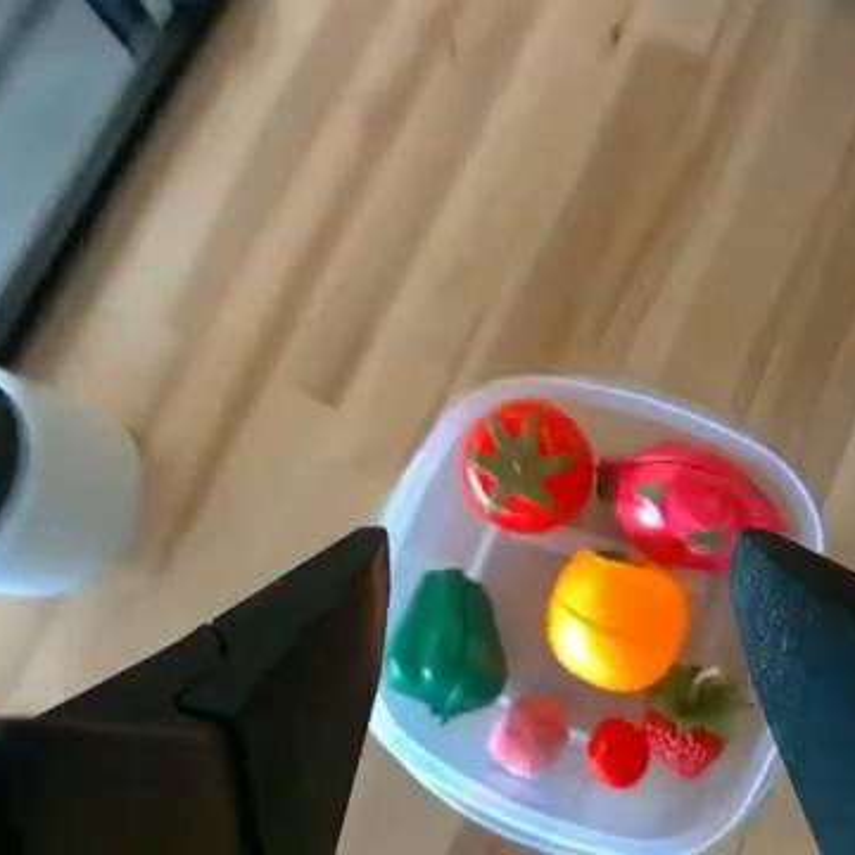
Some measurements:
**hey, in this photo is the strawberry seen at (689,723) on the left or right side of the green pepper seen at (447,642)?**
right

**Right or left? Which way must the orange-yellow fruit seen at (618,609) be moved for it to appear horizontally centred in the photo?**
left

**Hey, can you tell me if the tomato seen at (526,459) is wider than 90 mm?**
no

